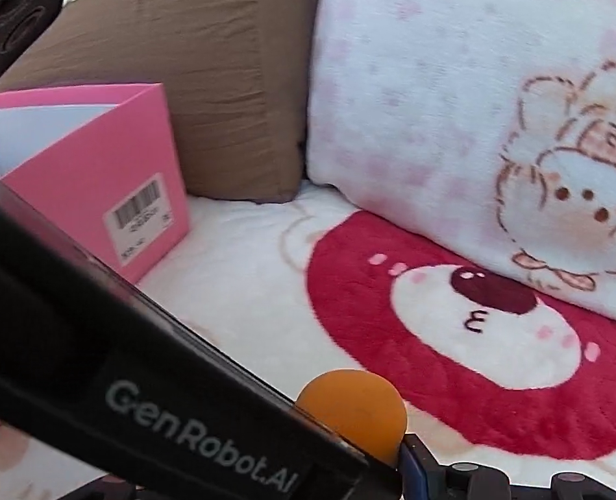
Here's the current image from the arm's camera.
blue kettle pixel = No blue kettle in view.
pixel of the pink box = x=110, y=174
3D distance between point x=268, y=209 and point x=39, y=148 = 22.2cm.
brown cushion position in the image = x=214, y=39
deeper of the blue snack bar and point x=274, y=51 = Not in view.
